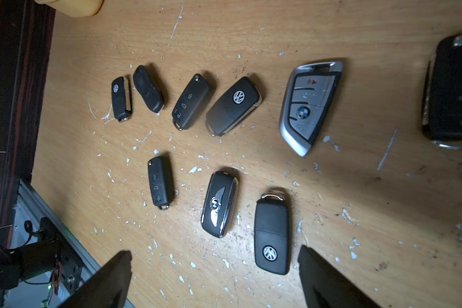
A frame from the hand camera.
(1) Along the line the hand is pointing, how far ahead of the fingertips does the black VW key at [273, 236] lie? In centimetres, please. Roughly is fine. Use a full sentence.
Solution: The axial distance from the jaws to the black VW key at [273, 236] is 5 centimetres.
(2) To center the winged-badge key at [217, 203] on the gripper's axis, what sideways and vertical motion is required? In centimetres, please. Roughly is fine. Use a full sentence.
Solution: To center the winged-badge key at [217, 203] on the tool axis, the gripper moves 1 centimetre to the right and 4 centimetres down.
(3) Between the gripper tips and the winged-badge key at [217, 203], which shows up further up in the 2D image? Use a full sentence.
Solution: The winged-badge key at [217, 203] is further up in the 2D image.
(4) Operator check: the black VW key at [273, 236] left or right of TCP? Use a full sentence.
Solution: To center on the black VW key at [273, 236], the arm must translate right.
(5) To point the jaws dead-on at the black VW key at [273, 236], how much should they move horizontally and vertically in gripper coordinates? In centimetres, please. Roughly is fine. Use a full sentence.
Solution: The sideways and vertical offset from the gripper's axis to the black VW key at [273, 236] is 6 centimetres right and 5 centimetres down.
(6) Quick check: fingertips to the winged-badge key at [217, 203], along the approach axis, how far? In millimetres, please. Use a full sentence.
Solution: To be level with the winged-badge key at [217, 203], the gripper must still advance 89 millimetres.
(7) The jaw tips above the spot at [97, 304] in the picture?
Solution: Yes.
